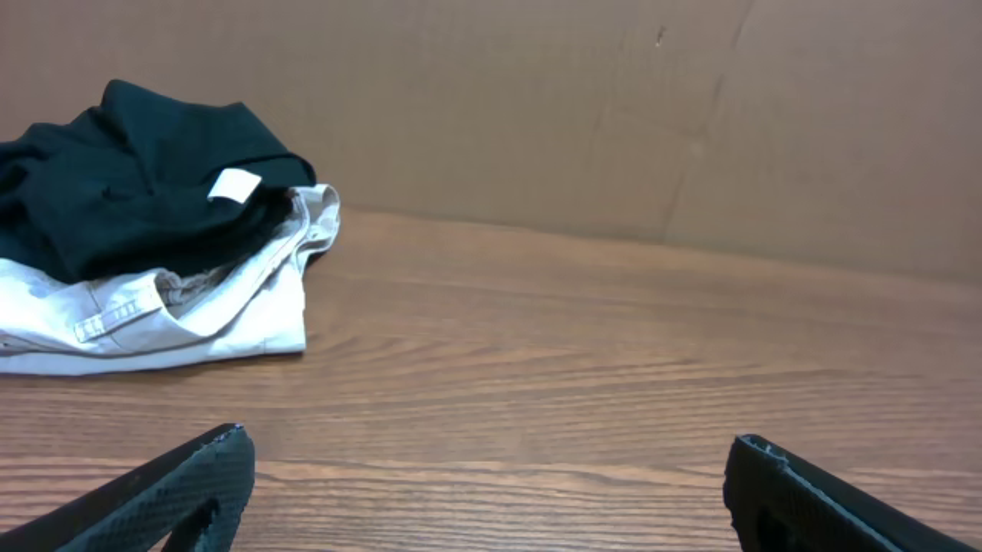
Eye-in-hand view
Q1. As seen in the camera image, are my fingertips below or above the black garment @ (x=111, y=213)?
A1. below

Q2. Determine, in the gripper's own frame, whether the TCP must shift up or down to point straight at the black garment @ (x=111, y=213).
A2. down

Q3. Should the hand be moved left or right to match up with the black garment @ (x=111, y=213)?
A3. left

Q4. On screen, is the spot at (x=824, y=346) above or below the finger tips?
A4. above

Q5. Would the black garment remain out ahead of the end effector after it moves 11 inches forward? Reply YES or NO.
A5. NO

